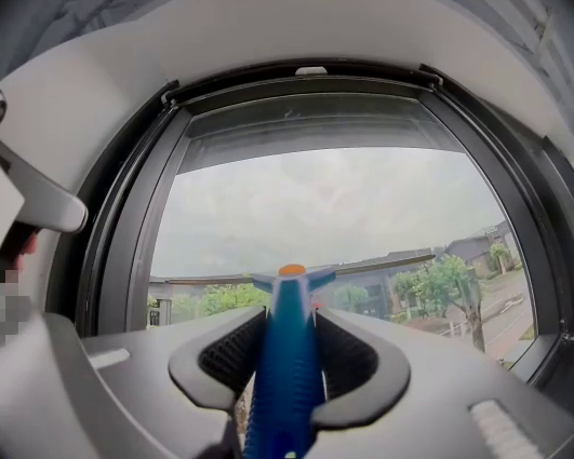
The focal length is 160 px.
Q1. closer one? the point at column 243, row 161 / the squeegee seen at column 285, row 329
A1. the squeegee seen at column 285, row 329

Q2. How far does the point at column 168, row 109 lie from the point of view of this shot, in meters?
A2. 0.317 meters

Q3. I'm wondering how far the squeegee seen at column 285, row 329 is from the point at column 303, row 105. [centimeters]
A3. 51.2 centimeters

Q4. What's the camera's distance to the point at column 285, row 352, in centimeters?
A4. 7.4 centimeters

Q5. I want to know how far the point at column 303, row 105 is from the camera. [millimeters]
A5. 393 millimeters

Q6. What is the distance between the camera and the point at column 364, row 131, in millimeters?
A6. 343 millimeters

